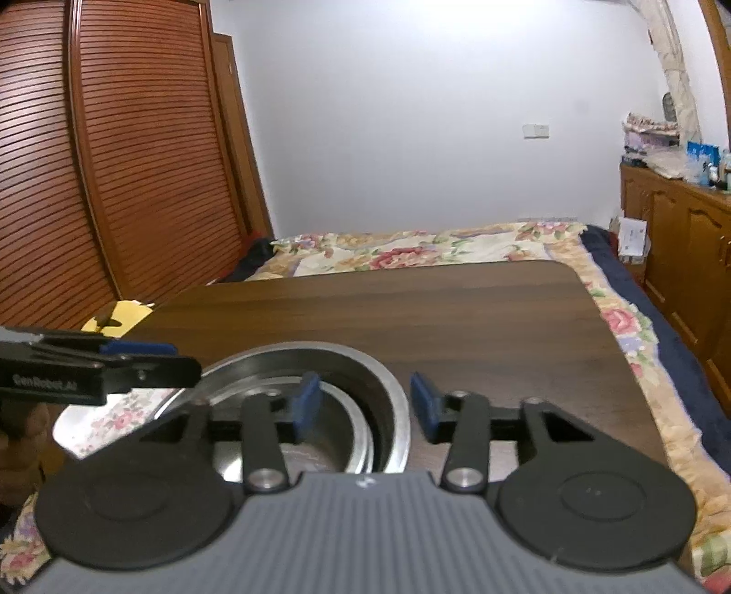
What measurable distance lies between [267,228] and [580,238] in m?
2.053

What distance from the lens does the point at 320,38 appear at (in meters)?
1.711

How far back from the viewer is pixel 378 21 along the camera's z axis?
5.169 ft

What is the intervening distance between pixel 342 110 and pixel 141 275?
1.637 m

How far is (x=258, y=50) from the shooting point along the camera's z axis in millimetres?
1833

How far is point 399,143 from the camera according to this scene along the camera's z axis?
76.93 inches

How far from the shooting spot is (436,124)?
183.5cm

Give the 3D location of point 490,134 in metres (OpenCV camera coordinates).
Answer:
(0.747, -1.010, 1.771)

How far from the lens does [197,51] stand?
1.019 m

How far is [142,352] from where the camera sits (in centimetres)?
17.8

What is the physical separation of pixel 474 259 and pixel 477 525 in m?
1.174

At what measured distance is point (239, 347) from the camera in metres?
0.364

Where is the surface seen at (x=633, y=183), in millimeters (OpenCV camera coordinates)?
(1550, -683, 1416)

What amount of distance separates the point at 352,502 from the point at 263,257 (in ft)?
4.634

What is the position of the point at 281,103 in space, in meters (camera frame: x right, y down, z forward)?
(-0.594, -1.375, 2.000)

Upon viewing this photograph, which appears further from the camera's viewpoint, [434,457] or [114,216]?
[114,216]

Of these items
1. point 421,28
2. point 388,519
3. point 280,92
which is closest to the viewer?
point 388,519

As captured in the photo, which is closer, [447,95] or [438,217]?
[447,95]

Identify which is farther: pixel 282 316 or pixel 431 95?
pixel 431 95

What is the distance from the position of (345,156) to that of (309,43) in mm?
869

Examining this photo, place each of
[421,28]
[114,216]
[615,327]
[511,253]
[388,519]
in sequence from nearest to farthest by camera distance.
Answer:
[388,519]
[615,327]
[114,216]
[511,253]
[421,28]

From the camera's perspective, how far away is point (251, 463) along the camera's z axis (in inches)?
2.59

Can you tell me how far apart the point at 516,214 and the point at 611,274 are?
1.207 metres
